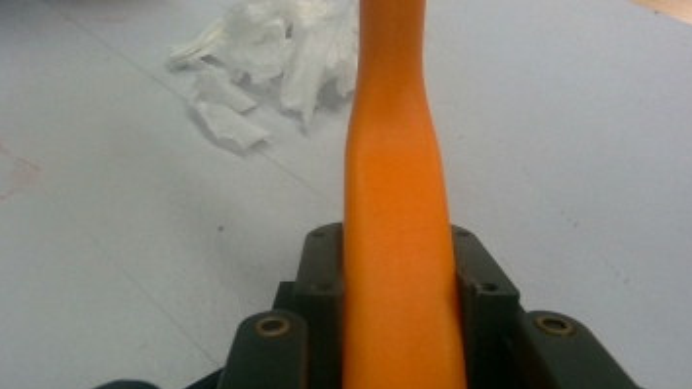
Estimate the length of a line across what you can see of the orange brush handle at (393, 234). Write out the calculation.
Actual size ~ 2.2 cm
Opposite edges: (344, 236), (449, 233)
Size in the image = sqrt((449 - 344)**2 + (236 - 233)**2) = 105 px
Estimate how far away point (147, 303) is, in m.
0.19
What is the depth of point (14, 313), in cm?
18.2
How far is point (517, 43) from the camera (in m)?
0.29
